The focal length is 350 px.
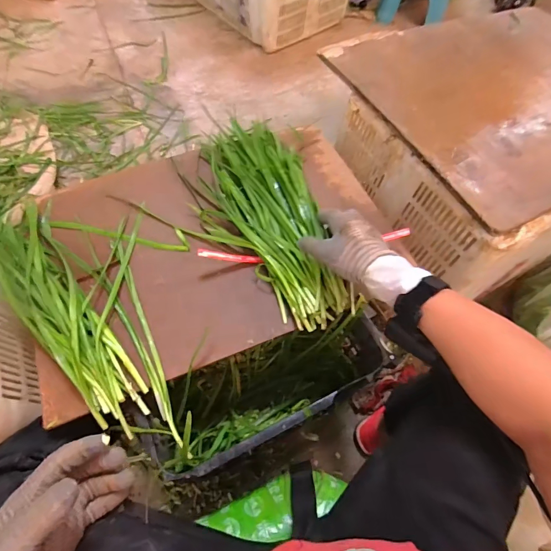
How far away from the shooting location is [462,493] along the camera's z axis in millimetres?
327

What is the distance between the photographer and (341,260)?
0.42m

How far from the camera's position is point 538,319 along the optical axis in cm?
68.3

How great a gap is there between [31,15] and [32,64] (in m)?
0.43

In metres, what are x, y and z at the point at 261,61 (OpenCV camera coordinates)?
(-0.051, -0.772, 1.277)

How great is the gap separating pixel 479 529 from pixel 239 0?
1.52 meters

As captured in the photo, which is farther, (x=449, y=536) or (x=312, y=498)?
(x=312, y=498)

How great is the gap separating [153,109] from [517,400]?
3.936ft

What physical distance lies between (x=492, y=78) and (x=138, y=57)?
1144 mm

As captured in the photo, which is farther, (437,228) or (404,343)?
(437,228)

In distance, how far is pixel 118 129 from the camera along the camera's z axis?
1.06 meters

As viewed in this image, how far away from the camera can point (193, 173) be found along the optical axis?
2.006ft

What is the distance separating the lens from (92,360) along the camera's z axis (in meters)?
0.43

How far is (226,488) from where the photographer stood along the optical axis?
63.8 centimetres

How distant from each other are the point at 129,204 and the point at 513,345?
54.9 cm

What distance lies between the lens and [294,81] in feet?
4.06

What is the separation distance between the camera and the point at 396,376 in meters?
0.73

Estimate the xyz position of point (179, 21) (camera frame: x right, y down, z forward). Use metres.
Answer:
(-0.373, -0.984, 1.374)

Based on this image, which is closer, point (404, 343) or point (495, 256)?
point (404, 343)

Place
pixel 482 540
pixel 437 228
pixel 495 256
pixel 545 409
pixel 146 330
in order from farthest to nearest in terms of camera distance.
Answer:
pixel 437 228
pixel 495 256
pixel 146 330
pixel 482 540
pixel 545 409

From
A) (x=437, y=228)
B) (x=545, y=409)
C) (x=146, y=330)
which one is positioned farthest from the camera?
(x=437, y=228)

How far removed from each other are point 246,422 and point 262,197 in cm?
36.0

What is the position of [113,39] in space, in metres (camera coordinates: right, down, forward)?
(-0.584, -0.851, 1.275)
